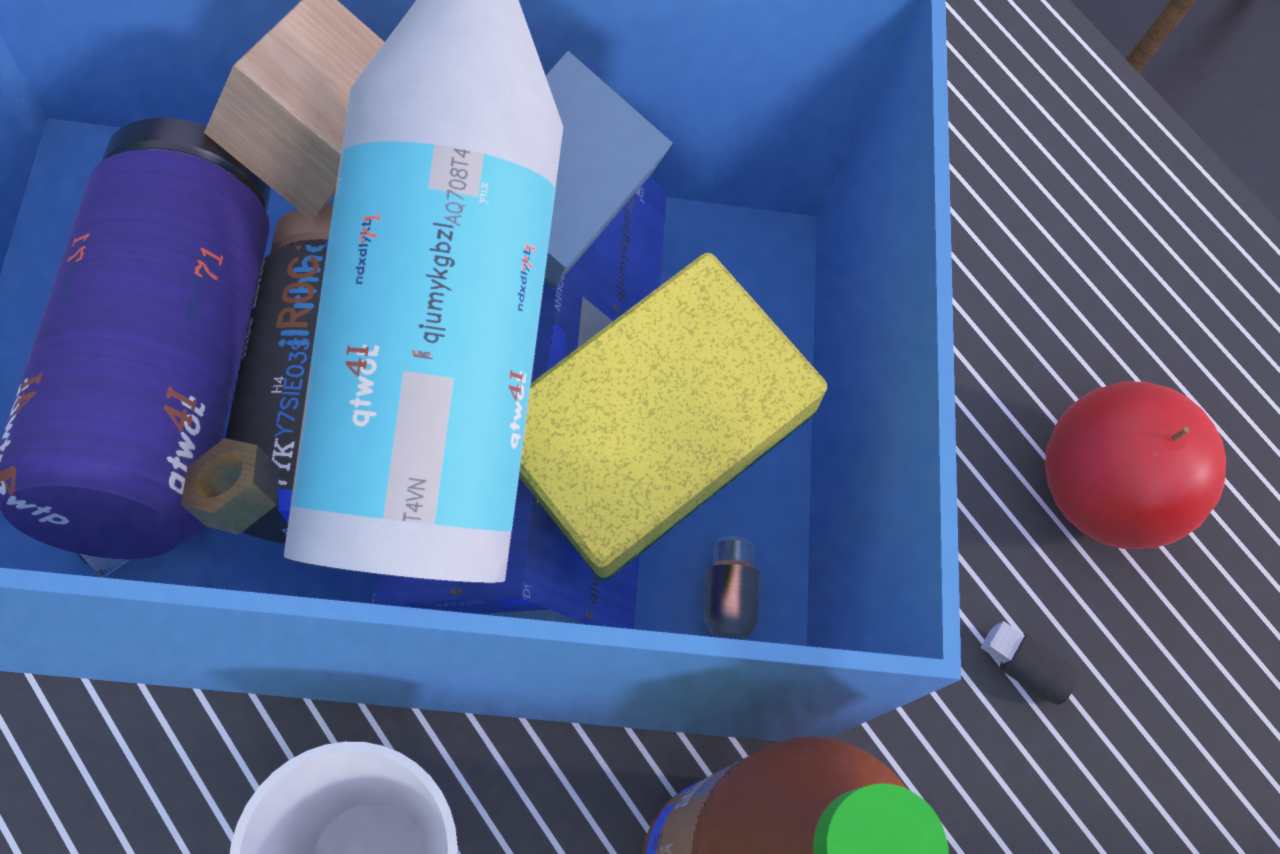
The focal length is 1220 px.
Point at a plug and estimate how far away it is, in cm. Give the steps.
Location: (732, 590)
Endpoints: (705, 586), (759, 589)
Apparent size = sqrt((759 - 705)^2 + (589 - 586)^2) = 54 px
Physical size: about 2.3 cm
Depth = focal length * physical size / apparent size = 1220 * 2.3 / 54 = 52.0 cm
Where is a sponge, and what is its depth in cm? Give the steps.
Location: (661, 414)
Endpoints: (541, 504), (771, 321)
Apparent size = sqrt((771 - 541)^2 + (504 - 321)^2) = 294 px
Physical size: about 10.1 cm
Depth = focal length * physical size / apparent size = 1220 * 10.1 / 294 = 41.9 cm
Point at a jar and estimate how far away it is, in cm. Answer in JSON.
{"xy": [136, 345], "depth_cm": 39.3}
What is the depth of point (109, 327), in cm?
39.4
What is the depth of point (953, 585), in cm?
36.6
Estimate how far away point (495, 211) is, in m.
0.350
